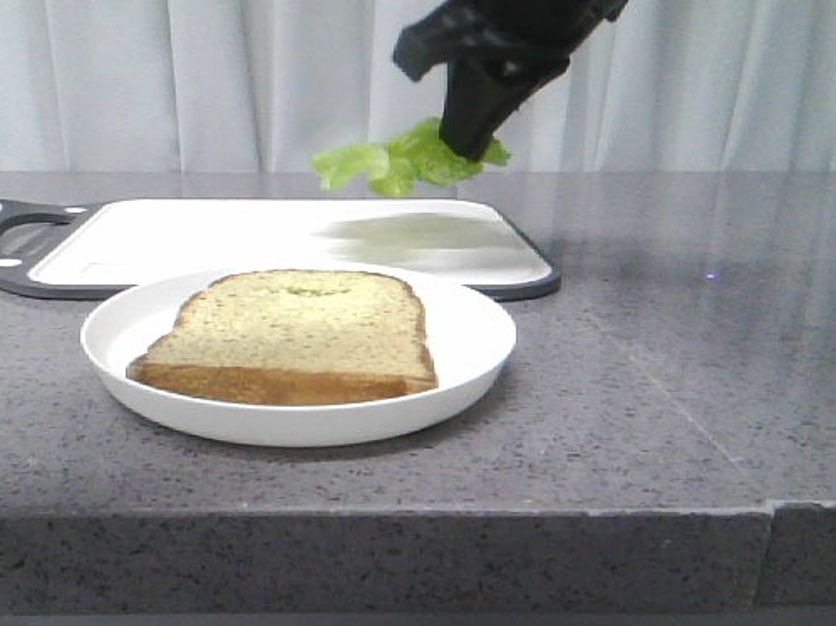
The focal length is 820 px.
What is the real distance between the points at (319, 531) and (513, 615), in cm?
8.9
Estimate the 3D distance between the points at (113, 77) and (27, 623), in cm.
65.0
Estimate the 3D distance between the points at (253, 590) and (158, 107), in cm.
66.7
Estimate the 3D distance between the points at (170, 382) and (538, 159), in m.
0.665
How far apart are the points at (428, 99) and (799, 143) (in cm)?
40.1
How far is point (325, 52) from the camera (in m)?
0.809
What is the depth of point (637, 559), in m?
0.265
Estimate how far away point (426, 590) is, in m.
0.269
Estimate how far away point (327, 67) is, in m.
0.816
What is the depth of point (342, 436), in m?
0.283
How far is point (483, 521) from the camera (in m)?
0.259
